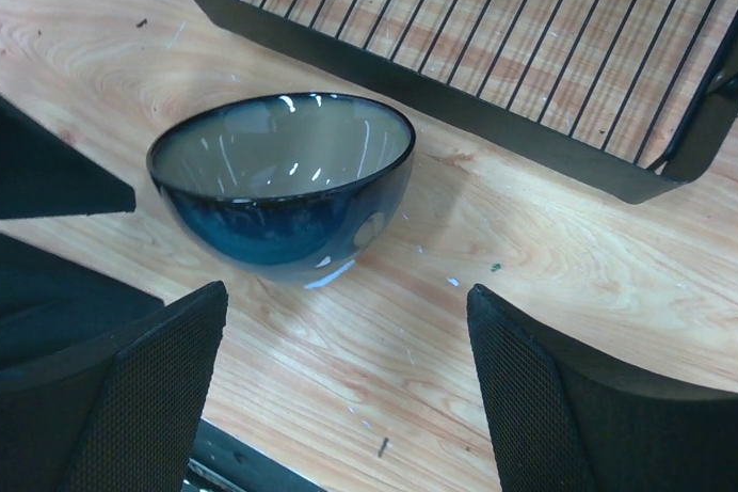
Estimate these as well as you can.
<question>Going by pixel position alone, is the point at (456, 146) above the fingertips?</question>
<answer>yes</answer>
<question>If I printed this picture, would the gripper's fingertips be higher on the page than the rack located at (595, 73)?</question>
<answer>no</answer>
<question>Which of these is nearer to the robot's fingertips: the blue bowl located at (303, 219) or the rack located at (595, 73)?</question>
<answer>blue bowl</answer>
